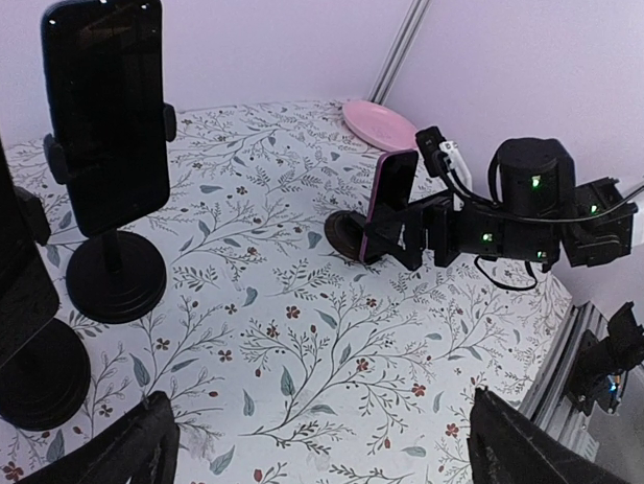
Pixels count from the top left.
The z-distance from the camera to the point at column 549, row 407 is 40.2 cm.
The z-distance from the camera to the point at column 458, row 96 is 73.4 cm.
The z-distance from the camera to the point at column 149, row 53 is 16.8 cm.
